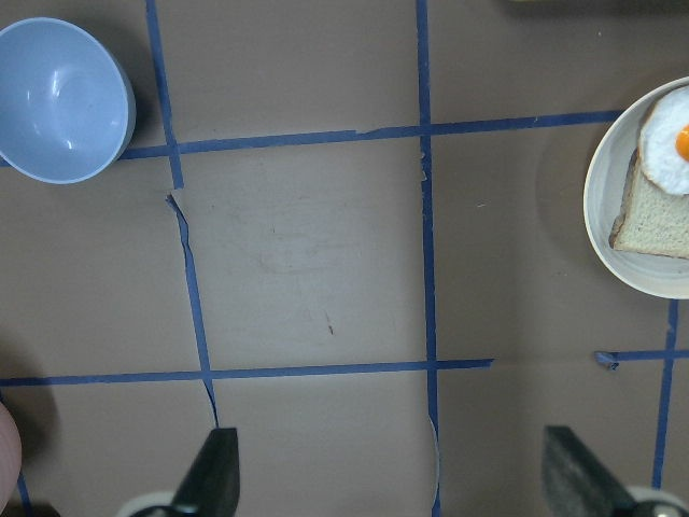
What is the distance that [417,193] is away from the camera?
18.70 inches

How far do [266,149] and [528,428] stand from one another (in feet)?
1.30

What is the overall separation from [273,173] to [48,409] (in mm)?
368

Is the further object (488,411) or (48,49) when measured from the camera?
(488,411)

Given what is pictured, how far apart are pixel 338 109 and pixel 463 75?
11.6 centimetres

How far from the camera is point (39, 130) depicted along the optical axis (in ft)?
1.50

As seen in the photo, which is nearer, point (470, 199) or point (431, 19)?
point (431, 19)

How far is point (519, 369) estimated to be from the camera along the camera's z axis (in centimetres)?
51.5

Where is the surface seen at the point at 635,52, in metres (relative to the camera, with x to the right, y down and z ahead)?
(0.253, -0.183, 0.436)

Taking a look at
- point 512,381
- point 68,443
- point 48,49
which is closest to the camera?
point 48,49

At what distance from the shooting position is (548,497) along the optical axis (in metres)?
0.14

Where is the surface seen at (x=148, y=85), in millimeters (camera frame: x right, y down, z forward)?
(-184, -162, 461)

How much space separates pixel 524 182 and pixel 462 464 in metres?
0.31

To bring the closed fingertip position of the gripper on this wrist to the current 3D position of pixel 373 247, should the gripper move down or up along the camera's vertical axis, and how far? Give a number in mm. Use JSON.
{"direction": "up", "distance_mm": 71}

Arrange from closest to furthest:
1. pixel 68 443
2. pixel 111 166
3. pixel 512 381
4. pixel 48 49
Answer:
pixel 48 49 < pixel 111 166 < pixel 512 381 < pixel 68 443

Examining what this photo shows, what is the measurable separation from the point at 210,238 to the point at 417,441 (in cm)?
30.7

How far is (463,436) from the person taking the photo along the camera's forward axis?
21.15 inches

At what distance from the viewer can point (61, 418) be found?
554 mm

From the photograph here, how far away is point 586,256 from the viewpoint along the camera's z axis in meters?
0.48

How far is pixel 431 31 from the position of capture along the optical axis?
0.44 m

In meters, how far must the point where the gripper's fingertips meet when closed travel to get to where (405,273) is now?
0.34

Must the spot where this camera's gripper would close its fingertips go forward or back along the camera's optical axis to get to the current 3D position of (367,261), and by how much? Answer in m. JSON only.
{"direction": "forward", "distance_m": 0.334}

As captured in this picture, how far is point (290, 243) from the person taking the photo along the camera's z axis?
0.49 metres

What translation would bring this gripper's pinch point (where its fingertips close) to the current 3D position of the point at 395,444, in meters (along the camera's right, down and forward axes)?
(0.040, 0.142, 0.383)

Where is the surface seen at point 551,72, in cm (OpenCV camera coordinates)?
(18.2, -16.7, 44.4)

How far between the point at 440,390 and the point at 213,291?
25.7cm
